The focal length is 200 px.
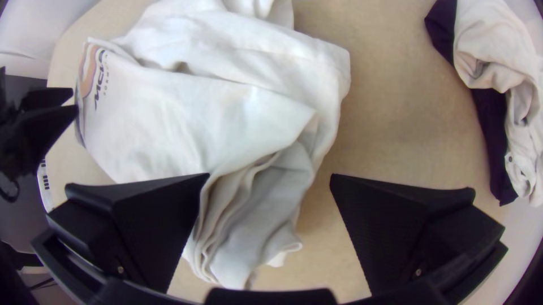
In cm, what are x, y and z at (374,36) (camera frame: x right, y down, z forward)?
(9.4, -8.6, 14.6)

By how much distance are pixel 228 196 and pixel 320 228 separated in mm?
118

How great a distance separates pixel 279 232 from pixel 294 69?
0.079 meters

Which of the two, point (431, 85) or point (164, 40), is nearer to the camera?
point (164, 40)

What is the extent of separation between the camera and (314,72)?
90 millimetres

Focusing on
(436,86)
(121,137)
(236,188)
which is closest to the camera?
(236,188)

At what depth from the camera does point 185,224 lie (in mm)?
73

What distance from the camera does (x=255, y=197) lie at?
8.6 cm

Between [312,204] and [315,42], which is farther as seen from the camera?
[312,204]

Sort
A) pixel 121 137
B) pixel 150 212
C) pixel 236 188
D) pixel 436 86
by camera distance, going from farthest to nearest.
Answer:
pixel 436 86 > pixel 121 137 > pixel 236 188 > pixel 150 212

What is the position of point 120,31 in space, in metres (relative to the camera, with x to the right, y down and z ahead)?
(-0.231, -0.150, 0.200)

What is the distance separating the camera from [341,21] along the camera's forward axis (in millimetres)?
151

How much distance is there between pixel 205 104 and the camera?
90 mm

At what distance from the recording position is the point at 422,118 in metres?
0.140

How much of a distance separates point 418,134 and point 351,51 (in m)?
0.098

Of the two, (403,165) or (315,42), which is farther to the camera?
(403,165)

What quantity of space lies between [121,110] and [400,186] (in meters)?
0.158

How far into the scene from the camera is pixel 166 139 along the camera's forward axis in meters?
0.096

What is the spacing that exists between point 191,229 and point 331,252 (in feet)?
0.477

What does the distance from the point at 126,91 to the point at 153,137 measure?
0.039 metres

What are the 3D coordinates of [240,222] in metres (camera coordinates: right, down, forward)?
(-0.015, 0.043, 0.083)

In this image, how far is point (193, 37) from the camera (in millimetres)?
91

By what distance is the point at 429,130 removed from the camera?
0.456 ft
